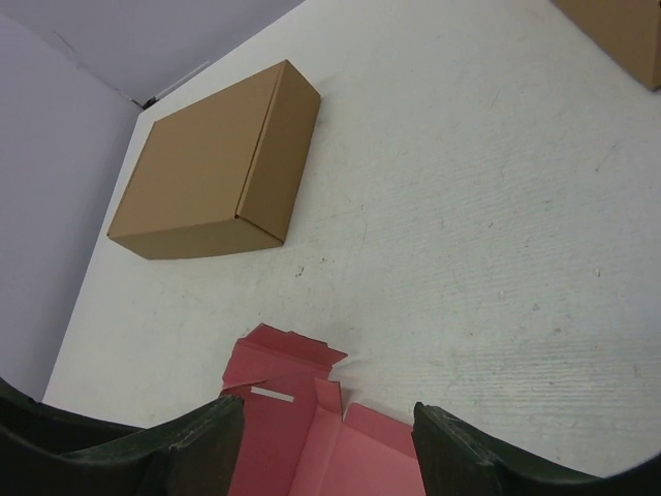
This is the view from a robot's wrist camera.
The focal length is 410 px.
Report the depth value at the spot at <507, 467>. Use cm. 7.1 cm
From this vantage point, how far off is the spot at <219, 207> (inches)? 14.3 in
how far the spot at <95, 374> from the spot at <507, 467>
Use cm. 55.0 cm
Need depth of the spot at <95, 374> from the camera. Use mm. 501 mm
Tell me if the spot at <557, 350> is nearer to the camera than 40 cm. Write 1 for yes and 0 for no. 1
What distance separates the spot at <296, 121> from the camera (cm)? 39.8 cm
